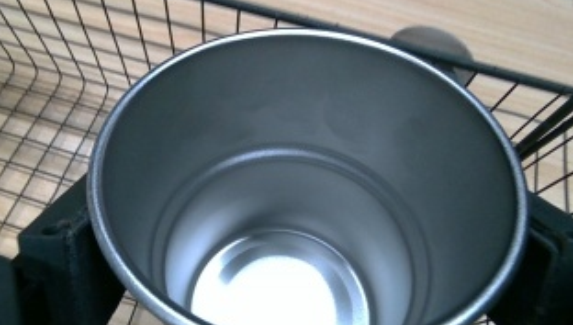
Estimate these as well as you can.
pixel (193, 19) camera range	22.4 cm
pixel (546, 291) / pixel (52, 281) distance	8.1 cm
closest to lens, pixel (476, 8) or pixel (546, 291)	pixel (546, 291)
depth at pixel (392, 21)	24.1 cm
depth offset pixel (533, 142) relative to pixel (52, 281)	8.6 cm
